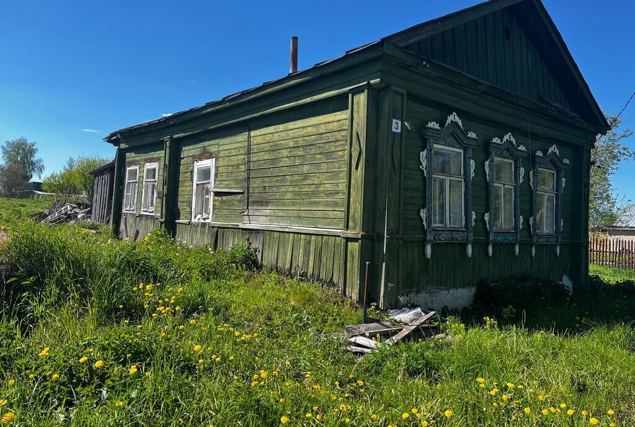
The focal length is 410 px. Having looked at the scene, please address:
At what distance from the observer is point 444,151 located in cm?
721

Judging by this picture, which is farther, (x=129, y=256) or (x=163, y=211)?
(x=163, y=211)

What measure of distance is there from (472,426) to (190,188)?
8.92m

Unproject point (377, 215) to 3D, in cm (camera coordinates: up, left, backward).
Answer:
(-2, -90, -608)

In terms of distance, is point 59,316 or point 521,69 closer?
point 59,316

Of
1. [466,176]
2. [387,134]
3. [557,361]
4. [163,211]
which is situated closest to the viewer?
[557,361]

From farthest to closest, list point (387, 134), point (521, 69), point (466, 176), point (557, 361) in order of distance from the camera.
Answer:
1. point (521, 69)
2. point (466, 176)
3. point (387, 134)
4. point (557, 361)

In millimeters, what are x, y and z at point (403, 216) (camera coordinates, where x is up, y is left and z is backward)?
(-54, -1355, -6441)

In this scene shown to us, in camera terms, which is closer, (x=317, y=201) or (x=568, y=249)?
(x=317, y=201)

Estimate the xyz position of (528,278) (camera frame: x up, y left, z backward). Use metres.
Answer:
(-1.34, -4.31, -8.34)

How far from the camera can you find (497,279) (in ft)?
26.2

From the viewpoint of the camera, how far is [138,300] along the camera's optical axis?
4898mm

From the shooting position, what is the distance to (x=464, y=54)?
7.61 meters

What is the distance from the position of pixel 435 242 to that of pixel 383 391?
3886mm

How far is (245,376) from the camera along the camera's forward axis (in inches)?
135

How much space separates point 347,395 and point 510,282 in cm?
576

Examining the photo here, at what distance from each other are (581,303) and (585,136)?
4919 mm

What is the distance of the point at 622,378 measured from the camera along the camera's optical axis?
380cm

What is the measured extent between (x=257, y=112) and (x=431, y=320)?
17.6 ft

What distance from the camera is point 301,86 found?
736 centimetres

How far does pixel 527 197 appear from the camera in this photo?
880 centimetres

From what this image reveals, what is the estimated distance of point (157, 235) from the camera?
9.95 metres

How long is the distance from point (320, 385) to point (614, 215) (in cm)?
3334
